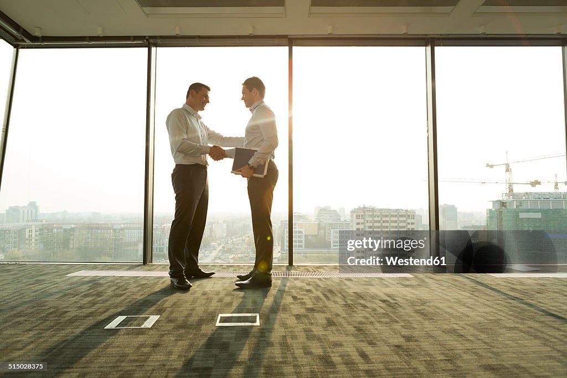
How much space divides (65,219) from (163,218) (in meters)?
1.07

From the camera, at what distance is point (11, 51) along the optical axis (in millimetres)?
3729

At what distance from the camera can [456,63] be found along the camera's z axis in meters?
3.79

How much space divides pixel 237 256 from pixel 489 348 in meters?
2.60

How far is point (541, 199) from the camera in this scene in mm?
3705

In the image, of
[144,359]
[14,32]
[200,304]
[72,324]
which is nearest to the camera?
[144,359]

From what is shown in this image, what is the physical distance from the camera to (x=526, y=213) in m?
3.70

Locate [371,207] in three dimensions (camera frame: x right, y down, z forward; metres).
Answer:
(0.96, 0.20, 3.69)

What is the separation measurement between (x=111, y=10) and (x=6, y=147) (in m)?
1.90

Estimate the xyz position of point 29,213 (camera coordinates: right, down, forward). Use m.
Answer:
(-2.77, 0.27, 3.71)

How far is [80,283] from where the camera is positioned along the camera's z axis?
104 inches

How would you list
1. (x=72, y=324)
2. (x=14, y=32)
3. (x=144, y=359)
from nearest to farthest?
(x=144, y=359) < (x=72, y=324) < (x=14, y=32)

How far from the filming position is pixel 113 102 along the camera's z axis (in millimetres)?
3729

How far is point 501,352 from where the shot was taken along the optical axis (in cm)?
136

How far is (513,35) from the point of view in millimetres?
3738

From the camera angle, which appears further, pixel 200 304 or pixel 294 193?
pixel 294 193

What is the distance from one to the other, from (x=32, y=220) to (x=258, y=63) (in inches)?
119

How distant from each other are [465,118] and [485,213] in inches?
42.0

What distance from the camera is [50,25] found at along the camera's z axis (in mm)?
3498

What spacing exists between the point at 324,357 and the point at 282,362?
169 millimetres

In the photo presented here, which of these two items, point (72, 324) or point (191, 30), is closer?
point (72, 324)

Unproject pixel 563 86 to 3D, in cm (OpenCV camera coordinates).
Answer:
(313, -114, 379)

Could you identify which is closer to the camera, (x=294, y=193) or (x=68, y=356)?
(x=68, y=356)
